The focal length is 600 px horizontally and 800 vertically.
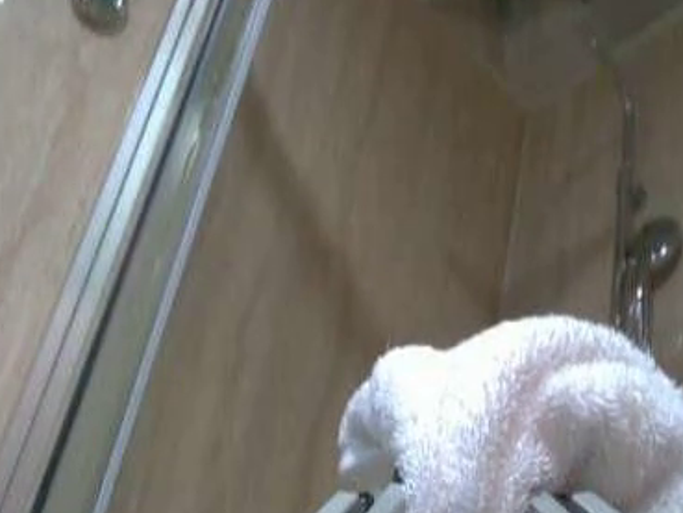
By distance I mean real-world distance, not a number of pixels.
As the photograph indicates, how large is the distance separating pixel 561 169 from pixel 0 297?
3.639 feet

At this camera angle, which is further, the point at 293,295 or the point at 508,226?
the point at 508,226

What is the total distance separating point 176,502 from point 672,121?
105.5cm

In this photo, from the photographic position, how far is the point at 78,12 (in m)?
1.014

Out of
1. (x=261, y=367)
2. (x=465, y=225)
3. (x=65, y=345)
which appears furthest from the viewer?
(x=465, y=225)

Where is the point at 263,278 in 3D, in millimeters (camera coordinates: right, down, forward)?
(-136, 30, 1119)

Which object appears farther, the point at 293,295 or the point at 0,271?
the point at 293,295

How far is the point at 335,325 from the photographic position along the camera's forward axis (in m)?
1.168

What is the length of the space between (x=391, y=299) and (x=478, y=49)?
0.573 meters

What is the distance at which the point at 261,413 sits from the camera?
105.9cm

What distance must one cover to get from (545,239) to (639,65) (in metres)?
0.355

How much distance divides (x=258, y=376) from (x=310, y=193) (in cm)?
29.3

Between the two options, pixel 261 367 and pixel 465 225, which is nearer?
pixel 261 367

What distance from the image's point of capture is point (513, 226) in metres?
1.451

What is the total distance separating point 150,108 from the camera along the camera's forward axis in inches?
39.43

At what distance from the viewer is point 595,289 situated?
115.8 centimetres

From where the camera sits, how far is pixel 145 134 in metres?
0.981

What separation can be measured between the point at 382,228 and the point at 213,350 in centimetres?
40.8

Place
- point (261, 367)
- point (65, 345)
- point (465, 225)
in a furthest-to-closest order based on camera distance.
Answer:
point (465, 225), point (261, 367), point (65, 345)

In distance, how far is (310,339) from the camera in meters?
1.134

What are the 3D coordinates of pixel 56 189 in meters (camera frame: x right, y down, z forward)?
(-0.412, -0.072, 0.949)

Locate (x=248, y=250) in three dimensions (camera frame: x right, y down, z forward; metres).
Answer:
(-0.161, -0.007, 1.115)

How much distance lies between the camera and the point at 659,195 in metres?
1.095
